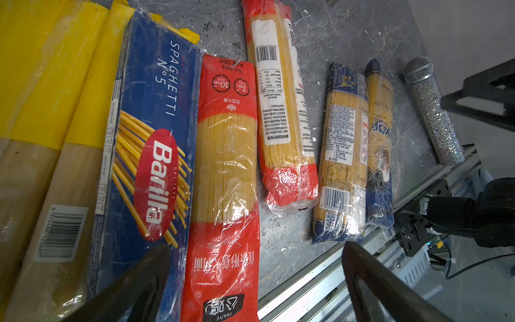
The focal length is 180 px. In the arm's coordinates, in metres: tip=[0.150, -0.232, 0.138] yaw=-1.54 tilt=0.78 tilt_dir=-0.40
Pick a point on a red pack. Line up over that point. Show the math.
Red pack: at (222, 259)
Where the gripper would land: (218, 229)
Gap right in the picture: about 0.005 m
Gap up in the picture: about -0.027 m
Picture right, in the arm's axes = (cos(yaw), sin(yaw)) = (cos(-1.54), sin(-1.54)) = (0.031, -1.000)
Picture up, in the arm's axes = (-sin(yaw), cos(yaw)) = (1.000, 0.031)
Move = gap right * picture right + gap up * picture up = 0.005 * (0.031, -1.000) + (-0.027) * (1.000, 0.031) = (-0.027, -0.006) m
New position = tip + move = (0.150, -0.232) + (-0.027, -0.006) = (0.123, -0.238) m
Length of the move = sqrt((-0.027)^2 + (-0.006)^2) = 0.028 m
Already lined up (within 0.02 m)? 0.028 >= 0.02, so no
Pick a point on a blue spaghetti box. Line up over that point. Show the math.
Blue spaghetti box: at (145, 187)
Where the gripper would land: (218, 229)
Gap right in the picture: about -0.064 m
Gap up in the picture: about 0.037 m
Picture right, in the arm's axes = (cos(yaw), sin(yaw)) = (cos(-1.54), sin(-1.54)) = (0.031, -1.000)
Picture up, in the arm's axes = (-sin(yaw), cos(yaw)) = (1.000, 0.031)
Move = gap right * picture right + gap up * picture up = -0.064 * (0.031, -1.000) + 0.037 * (1.000, 0.031) = (0.035, 0.065) m
New position = tip + move = (0.150, -0.232) + (0.035, 0.065) = (0.185, -0.167) m
Length of the move = sqrt(0.035^2 + 0.065^2) = 0.074 m
Already lined up (within 0.02 m)? 0.074 >= 0.02, so no
